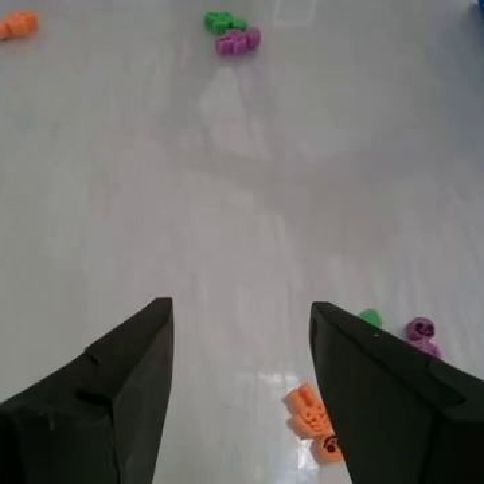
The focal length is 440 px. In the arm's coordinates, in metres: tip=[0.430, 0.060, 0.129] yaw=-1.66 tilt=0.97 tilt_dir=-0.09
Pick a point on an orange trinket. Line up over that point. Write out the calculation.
Orange trinket: at (308, 417)
Where the gripper would land: (220, 432)
Gap right in the picture ~ 0.042 m
Gap up in the picture ~ 0.004 m
Picture right, in the arm's axes = (cos(yaw), sin(yaw)) = (cos(-1.66), sin(-1.66)) = (-0.089, -0.996)
Picture up, in the arm's axes = (-sin(yaw), cos(yaw)) = (0.996, -0.089)
Move = gap right * picture right + gap up * picture up = 0.042 * (-0.089, -0.996) + 0.004 * (0.996, -0.089) = (0.000, -0.042) m
Target = tip + move = (0.430, 0.060) + (0.000, -0.042) = (0.430, 0.018) m
Length of the move = sqrt(0.000**2 + (-0.042)**2) = 0.042 m
Already lined up (within 0.02 m)? 0.042 >= 0.02, so no
